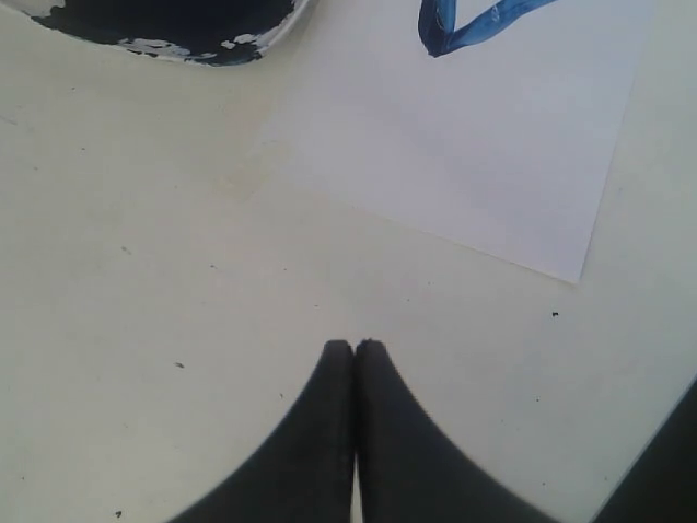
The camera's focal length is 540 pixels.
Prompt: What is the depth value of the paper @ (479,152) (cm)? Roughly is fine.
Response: 33 centimeters

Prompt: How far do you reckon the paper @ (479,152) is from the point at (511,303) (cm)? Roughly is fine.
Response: 9 centimeters

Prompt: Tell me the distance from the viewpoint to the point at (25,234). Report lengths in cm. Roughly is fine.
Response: 33 centimeters

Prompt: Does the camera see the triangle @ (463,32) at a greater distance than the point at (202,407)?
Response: yep

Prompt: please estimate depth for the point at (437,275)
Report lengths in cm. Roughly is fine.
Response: 31 centimeters

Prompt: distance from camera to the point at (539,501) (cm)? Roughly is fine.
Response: 28 centimeters

